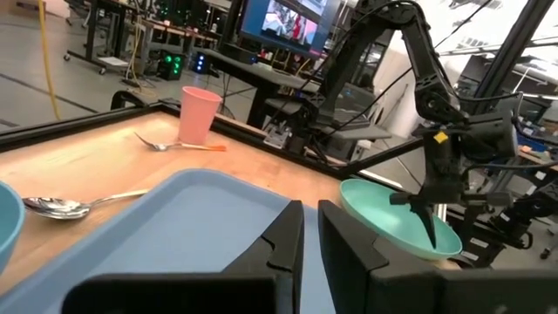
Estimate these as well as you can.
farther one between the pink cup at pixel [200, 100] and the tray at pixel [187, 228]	The pink cup
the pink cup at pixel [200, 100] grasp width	2.6 in
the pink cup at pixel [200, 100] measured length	4.6 in
